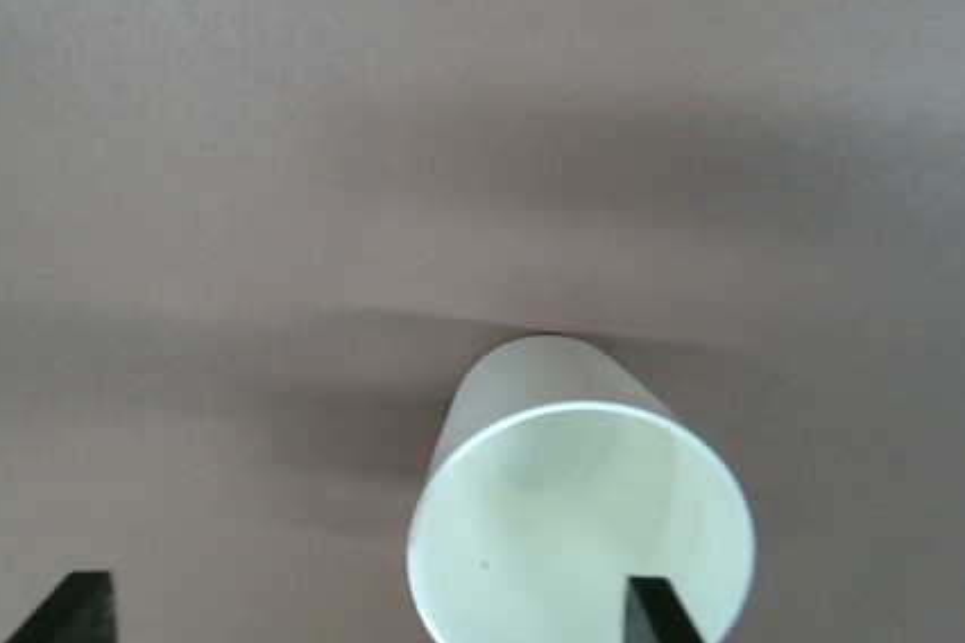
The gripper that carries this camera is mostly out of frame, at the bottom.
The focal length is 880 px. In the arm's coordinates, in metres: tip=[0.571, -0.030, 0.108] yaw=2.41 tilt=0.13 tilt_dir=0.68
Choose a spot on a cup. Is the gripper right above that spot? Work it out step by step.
Cup: pixel (569, 487)
Spot straight below the gripper: (398, 410)
Error right in the image ≈ 0.053 m
Error up in the image ≈ -0.023 m
Image right, in the arm's axes = (cos(yaw), sin(yaw)) = (cos(2.41), sin(2.41)) = (-0.744, 0.668)
Image up, in the arm's axes = (-sin(yaw), cos(yaw)) = (-0.668, -0.744)
Move = error right × image right + error up × image up = 0.053 × (-0.744, 0.668) + (-0.023) × (-0.668, -0.744) = (-0.024, 0.053) m
Goal = tip + move = (0.571, -0.030) + (-0.024, 0.053) = (0.547, 0.023) m
Distance to move = √((-0.024)² + 0.053²) = 0.058 m
Lined up (within 0.02 m)? 0.058 ≥ 0.02, so no
